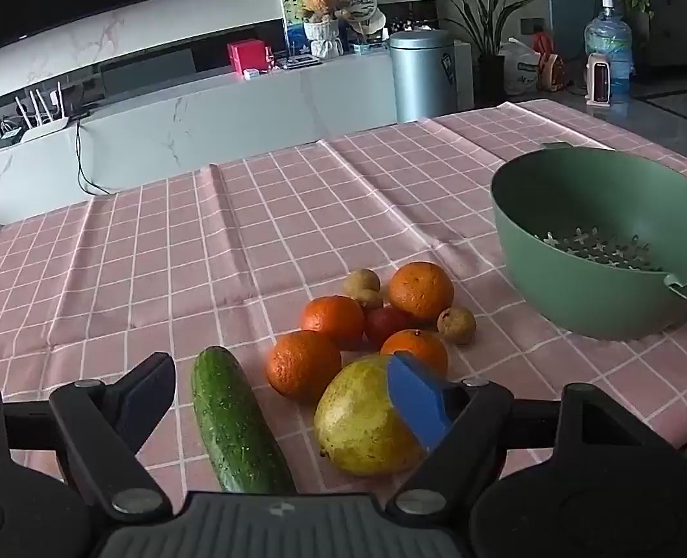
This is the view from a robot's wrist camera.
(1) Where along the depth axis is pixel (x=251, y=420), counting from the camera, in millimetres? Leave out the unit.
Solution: 257
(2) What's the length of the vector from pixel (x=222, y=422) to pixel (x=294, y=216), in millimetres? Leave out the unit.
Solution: 303
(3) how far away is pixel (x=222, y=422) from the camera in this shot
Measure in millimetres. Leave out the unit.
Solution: 254
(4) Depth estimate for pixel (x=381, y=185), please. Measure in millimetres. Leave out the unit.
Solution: 556
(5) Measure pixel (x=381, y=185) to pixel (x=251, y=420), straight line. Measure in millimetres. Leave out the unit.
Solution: 365
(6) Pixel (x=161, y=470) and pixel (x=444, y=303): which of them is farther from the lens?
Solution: pixel (x=444, y=303)
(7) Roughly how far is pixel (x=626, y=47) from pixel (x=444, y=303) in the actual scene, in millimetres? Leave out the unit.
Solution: 2538
